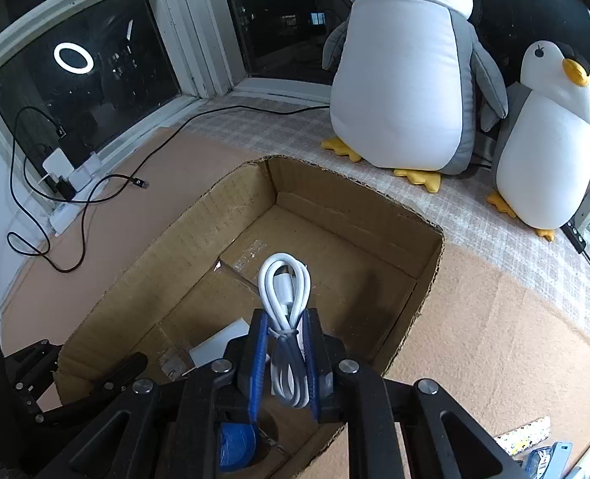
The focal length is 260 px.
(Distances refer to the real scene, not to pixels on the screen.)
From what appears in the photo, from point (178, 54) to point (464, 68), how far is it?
1.686 ft

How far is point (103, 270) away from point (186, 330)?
153 mm

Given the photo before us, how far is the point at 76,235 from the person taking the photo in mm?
289

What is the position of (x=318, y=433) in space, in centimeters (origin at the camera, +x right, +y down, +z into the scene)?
(1.6, 11.9, 12.6)

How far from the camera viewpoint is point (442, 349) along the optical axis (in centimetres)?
15.7

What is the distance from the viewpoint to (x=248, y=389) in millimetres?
67

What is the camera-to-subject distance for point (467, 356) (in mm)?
149

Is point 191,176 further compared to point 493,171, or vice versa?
point 191,176

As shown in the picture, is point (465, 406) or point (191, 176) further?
point (191, 176)

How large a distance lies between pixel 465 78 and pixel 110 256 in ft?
1.402

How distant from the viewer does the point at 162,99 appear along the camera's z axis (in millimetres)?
455

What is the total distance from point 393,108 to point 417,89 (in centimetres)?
3.1

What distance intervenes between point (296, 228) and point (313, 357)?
158 mm

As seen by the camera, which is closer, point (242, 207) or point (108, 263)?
point (242, 207)

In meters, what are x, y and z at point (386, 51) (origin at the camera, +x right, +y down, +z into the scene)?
(0.084, -0.170, 0.177)

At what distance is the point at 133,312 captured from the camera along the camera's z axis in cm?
17.0

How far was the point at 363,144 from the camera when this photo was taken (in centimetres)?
26.0

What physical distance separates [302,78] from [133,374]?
508mm

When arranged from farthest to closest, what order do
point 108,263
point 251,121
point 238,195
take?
point 251,121 > point 108,263 > point 238,195

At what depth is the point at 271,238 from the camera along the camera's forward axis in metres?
0.226

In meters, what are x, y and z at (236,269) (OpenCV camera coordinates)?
(-0.049, 0.025, 0.212)

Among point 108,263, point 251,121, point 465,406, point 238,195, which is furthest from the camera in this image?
point 251,121

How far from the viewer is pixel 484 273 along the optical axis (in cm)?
18.5
